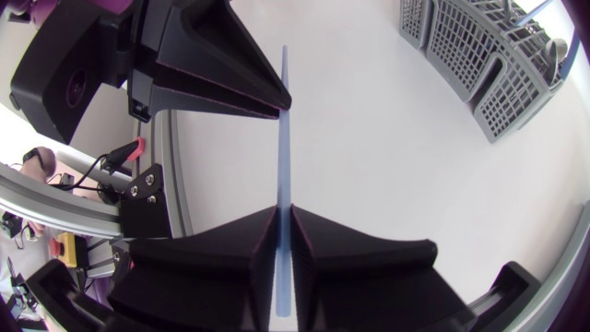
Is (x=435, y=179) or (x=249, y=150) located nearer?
(x=435, y=179)

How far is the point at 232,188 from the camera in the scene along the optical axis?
23.7 cm

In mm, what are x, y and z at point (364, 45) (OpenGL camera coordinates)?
(110, 155, -253)

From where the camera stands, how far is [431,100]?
0.649ft

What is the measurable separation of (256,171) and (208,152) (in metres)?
0.080

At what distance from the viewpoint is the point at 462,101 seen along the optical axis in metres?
0.183

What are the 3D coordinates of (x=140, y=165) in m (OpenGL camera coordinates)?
(-0.216, -0.015, -0.256)

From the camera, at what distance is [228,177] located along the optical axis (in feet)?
0.802

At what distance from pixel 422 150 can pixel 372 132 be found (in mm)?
59

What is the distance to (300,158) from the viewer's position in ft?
0.737

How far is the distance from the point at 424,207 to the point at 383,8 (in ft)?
1.072

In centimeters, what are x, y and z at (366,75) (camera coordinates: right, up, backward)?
(10.0, 10.0, -23.6)

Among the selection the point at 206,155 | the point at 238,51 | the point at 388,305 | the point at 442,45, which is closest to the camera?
the point at 388,305

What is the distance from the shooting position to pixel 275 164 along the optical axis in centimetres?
23.1

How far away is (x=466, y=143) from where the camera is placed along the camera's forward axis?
16.9cm

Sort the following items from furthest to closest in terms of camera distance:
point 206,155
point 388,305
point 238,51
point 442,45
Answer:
point 206,155
point 442,45
point 238,51
point 388,305

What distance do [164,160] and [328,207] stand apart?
0.213 m

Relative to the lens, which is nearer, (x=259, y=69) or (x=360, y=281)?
(x=360, y=281)

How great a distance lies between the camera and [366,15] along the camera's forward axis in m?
0.276

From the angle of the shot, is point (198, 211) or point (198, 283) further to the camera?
point (198, 211)

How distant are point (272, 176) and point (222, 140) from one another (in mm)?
90

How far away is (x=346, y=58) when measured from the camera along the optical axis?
0.253 metres

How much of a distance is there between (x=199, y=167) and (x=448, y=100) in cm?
33.0
